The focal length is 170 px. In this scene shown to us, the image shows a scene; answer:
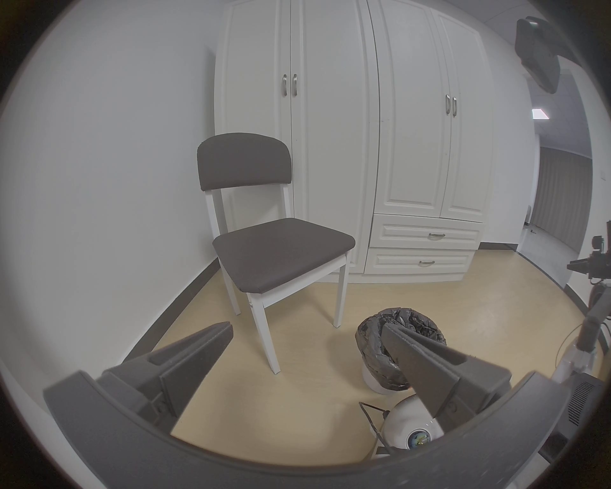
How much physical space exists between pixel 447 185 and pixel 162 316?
1579 millimetres

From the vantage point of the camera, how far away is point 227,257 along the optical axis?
411 mm

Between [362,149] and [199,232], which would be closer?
[362,149]

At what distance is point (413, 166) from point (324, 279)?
0.794m

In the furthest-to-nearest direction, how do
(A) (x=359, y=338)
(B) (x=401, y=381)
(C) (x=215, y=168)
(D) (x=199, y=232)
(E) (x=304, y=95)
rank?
(D) (x=199, y=232), (E) (x=304, y=95), (C) (x=215, y=168), (A) (x=359, y=338), (B) (x=401, y=381)

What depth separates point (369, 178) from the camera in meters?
0.714

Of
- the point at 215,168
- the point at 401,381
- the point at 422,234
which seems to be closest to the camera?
the point at 401,381

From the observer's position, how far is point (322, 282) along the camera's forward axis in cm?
101.3

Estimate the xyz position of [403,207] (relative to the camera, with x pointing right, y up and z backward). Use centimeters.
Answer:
(49.9, 19.2, -74.8)

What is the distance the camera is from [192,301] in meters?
0.823

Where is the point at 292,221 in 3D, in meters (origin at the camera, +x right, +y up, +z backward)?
(-0.052, 0.099, -0.689)

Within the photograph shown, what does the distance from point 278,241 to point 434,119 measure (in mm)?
923

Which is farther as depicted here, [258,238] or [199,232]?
[199,232]

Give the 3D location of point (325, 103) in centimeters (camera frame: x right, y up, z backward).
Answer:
(8.8, 62.5, -58.7)

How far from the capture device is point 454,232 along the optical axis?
752 millimetres

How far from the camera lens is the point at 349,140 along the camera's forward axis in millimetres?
652

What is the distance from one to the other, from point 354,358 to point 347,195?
0.715 metres

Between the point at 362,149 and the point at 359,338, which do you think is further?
the point at 362,149

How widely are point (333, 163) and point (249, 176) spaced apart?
376 millimetres

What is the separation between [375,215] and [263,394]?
89.3 cm

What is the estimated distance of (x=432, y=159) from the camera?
0.629 metres

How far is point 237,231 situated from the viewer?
60.0 cm

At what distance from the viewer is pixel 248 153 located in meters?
0.553
